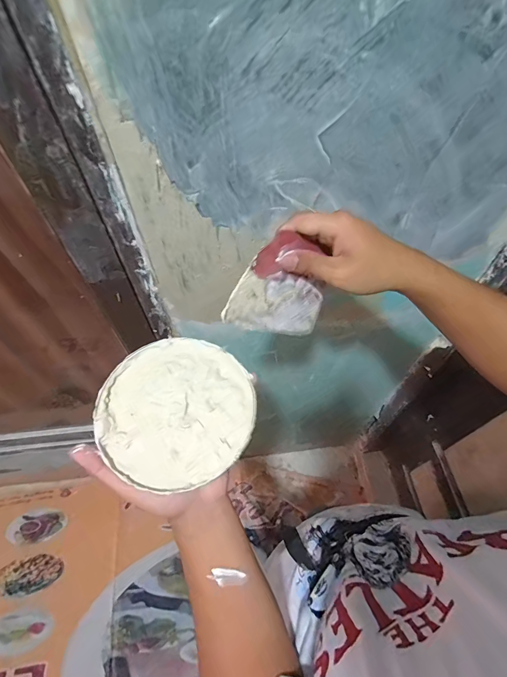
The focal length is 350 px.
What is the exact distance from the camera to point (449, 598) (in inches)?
10.05

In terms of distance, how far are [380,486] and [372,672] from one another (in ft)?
4.018

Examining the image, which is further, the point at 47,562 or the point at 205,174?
the point at 47,562

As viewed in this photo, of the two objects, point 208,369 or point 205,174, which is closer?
point 208,369

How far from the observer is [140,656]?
3.689 feet

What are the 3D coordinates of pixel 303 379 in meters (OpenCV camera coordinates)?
(0.132, 0.109, 0.906)

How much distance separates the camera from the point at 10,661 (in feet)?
3.637

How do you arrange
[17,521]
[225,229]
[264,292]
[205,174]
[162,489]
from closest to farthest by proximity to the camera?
[162,489], [264,292], [205,174], [225,229], [17,521]

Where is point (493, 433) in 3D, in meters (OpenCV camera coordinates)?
(0.511, 0.202, 0.736)

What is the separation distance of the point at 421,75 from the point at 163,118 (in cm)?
26.9

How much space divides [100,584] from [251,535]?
54.9 centimetres

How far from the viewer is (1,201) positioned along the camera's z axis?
0.738 metres

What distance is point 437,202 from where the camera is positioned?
485mm

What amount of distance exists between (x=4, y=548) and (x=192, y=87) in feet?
5.606

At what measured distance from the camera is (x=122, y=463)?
0.318m

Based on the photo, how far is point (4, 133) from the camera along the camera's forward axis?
369mm

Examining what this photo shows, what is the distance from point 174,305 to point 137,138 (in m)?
0.281

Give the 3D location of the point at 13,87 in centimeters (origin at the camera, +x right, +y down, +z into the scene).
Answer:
(-23.5, -24.5, 33.7)

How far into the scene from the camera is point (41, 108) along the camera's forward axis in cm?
35.4

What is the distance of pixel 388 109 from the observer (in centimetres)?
37.5

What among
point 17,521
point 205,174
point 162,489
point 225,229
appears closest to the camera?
point 162,489

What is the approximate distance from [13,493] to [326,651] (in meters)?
1.502
